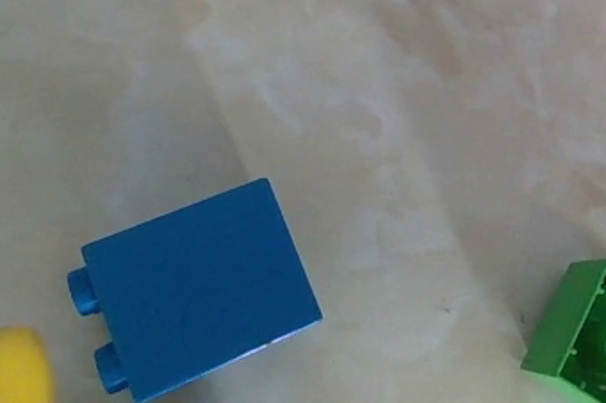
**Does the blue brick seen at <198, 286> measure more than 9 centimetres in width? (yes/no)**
No.

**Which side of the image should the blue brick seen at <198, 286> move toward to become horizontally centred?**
Right.

